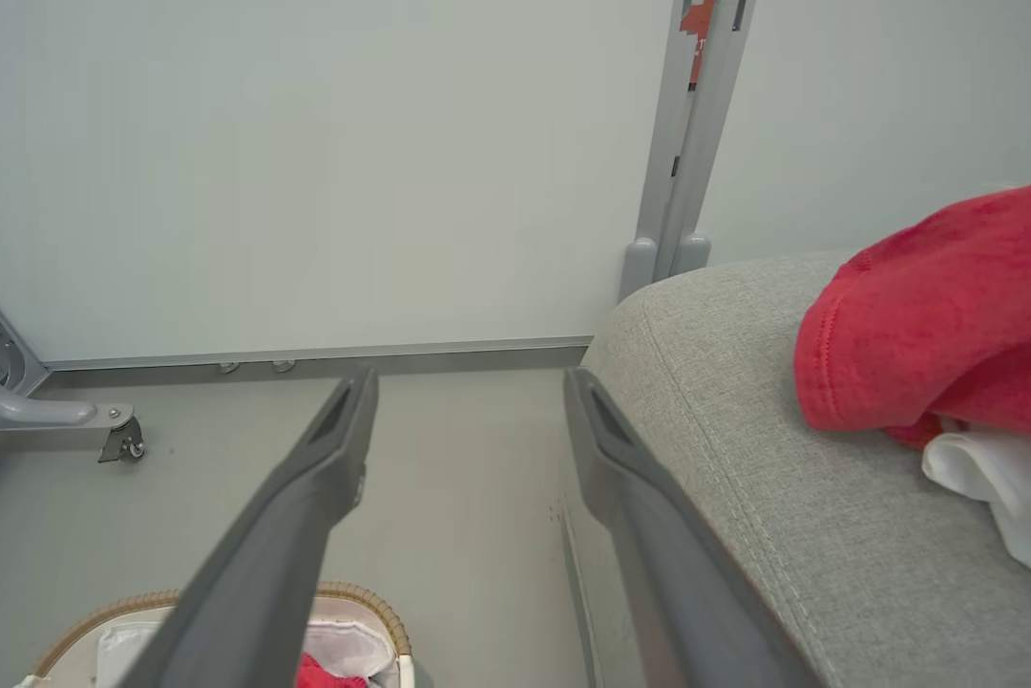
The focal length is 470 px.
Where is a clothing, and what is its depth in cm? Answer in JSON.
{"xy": [931, 337], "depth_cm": 17.0}
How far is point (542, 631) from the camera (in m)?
0.503
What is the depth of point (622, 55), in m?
0.498
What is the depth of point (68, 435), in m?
0.791
